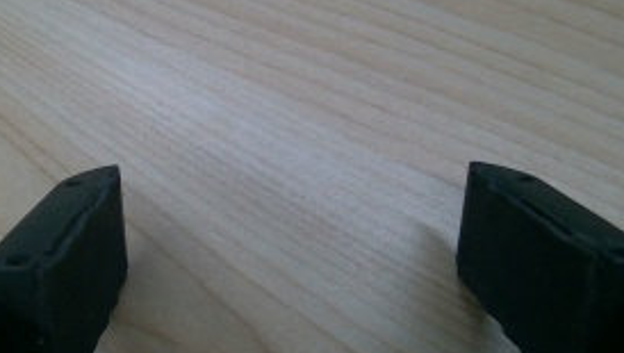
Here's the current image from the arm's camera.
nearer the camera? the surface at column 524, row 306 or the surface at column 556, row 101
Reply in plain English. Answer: Going with the surface at column 524, row 306.
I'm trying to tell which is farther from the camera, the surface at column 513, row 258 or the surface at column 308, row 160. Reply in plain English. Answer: The more distant is the surface at column 308, row 160.
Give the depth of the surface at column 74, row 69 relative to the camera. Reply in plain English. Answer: Estimated at 12.4 centimeters.
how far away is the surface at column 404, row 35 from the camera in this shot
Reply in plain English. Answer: Roughly 14.1 centimeters.
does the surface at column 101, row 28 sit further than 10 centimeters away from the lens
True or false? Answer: true
